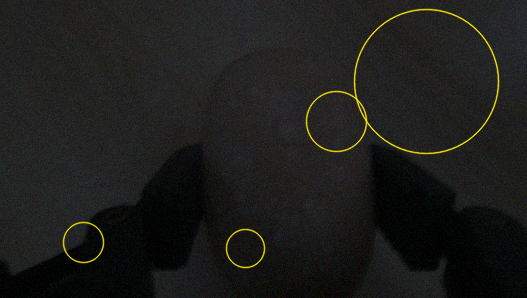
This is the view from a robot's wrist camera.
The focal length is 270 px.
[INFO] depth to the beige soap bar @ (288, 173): 6.9 centimetres
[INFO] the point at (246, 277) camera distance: 6.9 centimetres
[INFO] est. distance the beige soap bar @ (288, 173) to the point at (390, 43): 10.3 centimetres
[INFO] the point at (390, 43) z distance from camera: 13.2 centimetres
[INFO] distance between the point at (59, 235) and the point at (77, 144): 4.4 centimetres
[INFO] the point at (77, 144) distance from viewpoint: 13.3 centimetres
